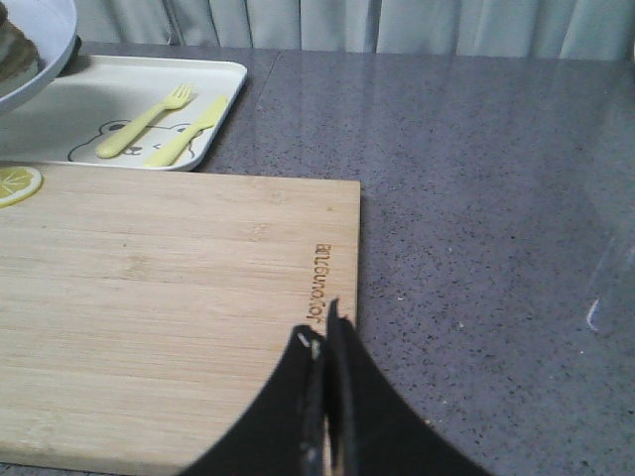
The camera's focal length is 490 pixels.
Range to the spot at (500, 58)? Looking through the camera, the spot at (500, 58) is about 686 millimeters away.
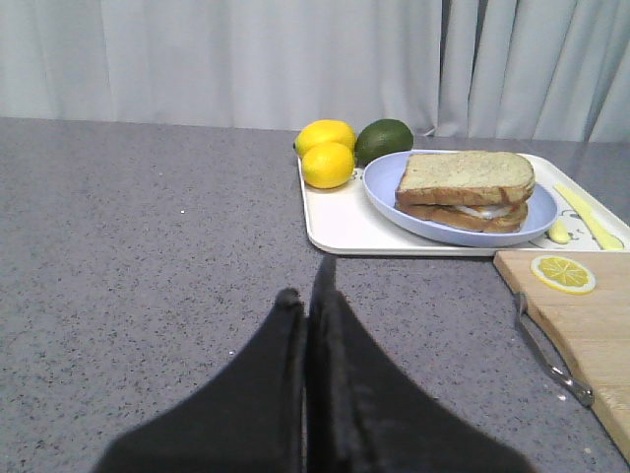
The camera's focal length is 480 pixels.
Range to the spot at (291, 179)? Looking through the camera, the spot at (291, 179) is about 642 millimeters away.
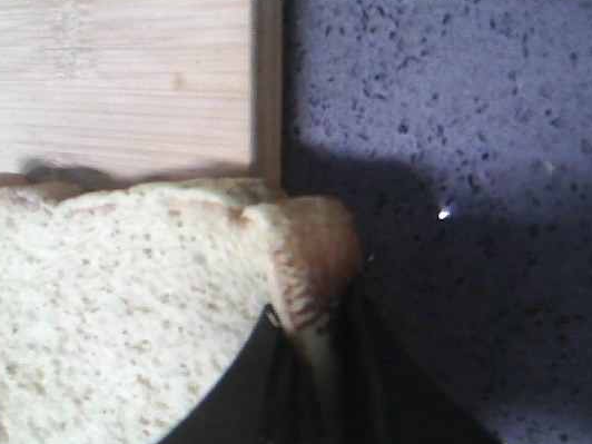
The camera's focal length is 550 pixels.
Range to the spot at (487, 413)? Looking through the camera, the spot at (487, 413) is about 139 millimeters away.
